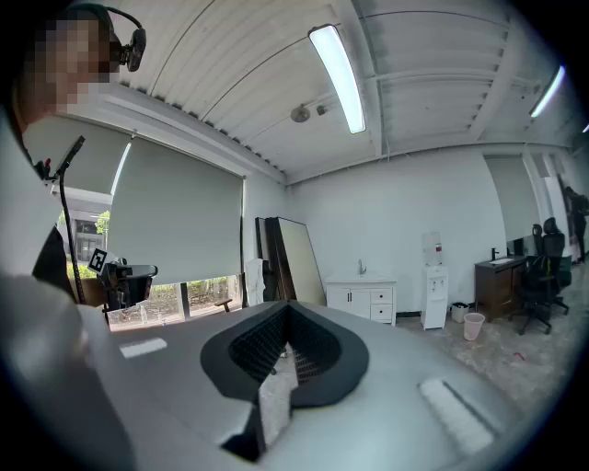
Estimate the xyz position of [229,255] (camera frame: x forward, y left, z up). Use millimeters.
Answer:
(2029, 987, -346)

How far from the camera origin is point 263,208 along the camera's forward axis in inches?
96.03

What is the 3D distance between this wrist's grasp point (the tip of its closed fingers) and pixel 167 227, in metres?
1.91

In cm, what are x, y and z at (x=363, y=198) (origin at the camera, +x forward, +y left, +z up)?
(233.5, -126.8, 63.4)

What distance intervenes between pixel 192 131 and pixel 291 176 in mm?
2077

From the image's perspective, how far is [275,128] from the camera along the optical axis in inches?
66.71

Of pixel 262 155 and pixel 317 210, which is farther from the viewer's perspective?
pixel 317 210

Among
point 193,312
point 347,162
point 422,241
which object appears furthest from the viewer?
point 347,162

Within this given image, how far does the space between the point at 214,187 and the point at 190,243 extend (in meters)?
0.91

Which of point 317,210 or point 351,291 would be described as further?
point 317,210

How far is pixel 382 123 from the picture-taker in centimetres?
153.8

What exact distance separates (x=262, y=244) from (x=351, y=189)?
6.227 ft

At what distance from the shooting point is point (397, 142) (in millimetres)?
1822

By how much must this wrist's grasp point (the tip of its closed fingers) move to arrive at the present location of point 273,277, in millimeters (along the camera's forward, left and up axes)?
(1546, 233, -493)

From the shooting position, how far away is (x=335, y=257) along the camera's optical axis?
8.248 feet

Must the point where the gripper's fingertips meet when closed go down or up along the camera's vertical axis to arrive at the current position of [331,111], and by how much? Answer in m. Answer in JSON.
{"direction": "up", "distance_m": 1.628}

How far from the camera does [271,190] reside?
2710 mm

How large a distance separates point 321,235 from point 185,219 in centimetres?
227.7

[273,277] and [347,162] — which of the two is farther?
[347,162]

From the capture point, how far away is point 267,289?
5.339ft

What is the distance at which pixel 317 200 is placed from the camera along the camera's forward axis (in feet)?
9.24

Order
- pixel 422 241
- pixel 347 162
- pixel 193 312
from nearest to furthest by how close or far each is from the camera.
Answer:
pixel 193 312 < pixel 422 241 < pixel 347 162

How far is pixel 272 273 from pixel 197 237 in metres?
1.11

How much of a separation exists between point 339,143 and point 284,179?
4.569 ft

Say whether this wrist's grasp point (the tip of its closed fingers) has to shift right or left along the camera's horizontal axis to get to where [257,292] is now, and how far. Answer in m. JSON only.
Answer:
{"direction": "left", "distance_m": 0.443}

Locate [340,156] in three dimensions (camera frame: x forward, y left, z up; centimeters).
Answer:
(239.4, -89.3, 146.0)

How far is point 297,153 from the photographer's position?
228.0 centimetres
